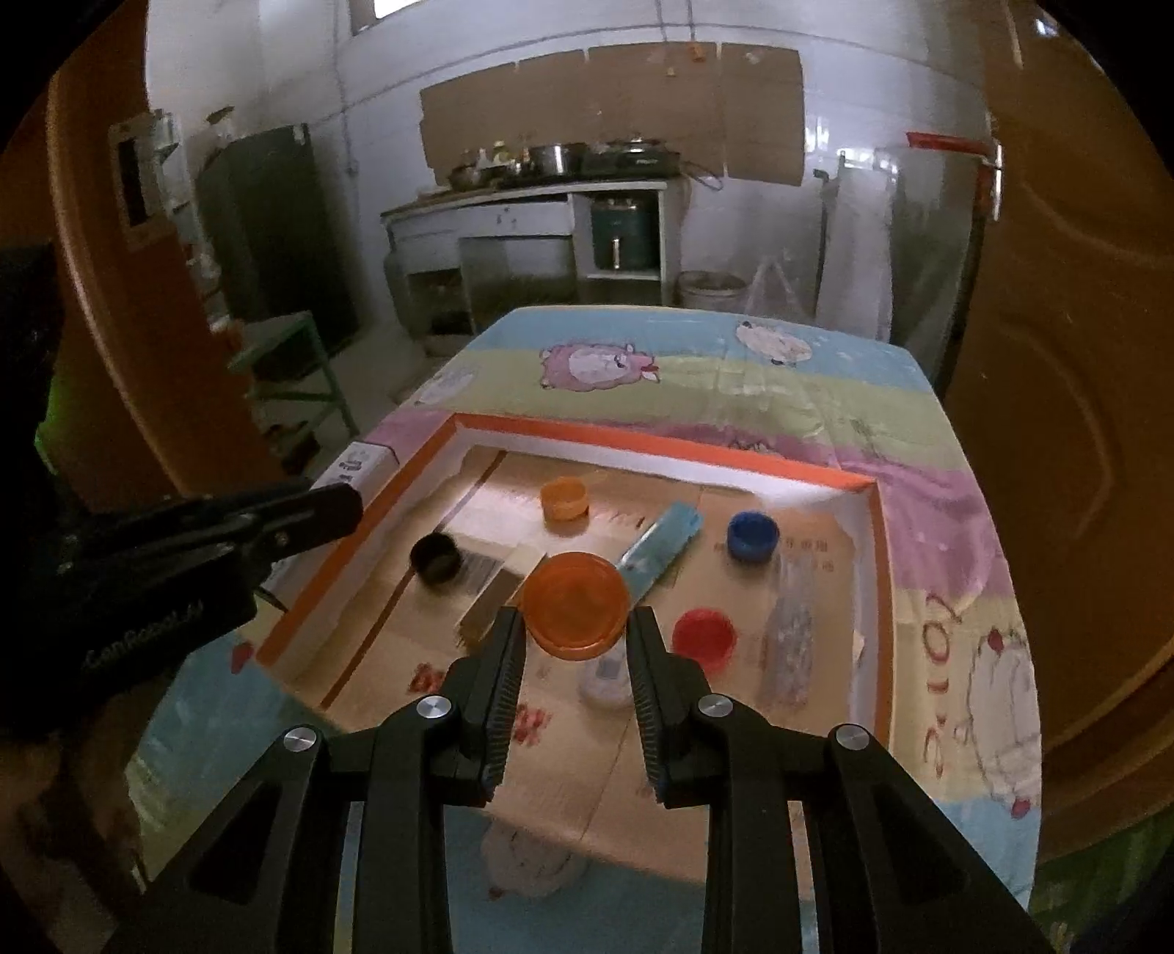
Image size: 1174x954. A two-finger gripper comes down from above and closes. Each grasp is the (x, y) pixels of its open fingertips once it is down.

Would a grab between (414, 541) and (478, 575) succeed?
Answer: Yes

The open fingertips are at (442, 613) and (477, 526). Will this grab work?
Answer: No

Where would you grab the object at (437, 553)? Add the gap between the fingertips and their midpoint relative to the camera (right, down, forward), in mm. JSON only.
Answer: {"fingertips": [[401, 583], [475, 543]], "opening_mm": 51, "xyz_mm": [-84, 36, 260]}

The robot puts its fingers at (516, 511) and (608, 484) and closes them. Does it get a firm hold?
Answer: Yes

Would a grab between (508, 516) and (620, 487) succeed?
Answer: Yes

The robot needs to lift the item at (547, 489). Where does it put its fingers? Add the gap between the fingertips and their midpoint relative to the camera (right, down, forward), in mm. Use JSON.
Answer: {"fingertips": [[527, 509], [603, 494]], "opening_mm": 49, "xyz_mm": [-9, 0, 287]}

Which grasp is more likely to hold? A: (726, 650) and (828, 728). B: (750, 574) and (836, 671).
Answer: B

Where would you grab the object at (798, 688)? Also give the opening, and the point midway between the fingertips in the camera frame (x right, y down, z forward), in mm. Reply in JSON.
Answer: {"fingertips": [[751, 615], [825, 628]], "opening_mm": 40, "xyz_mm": [105, 60, 204]}

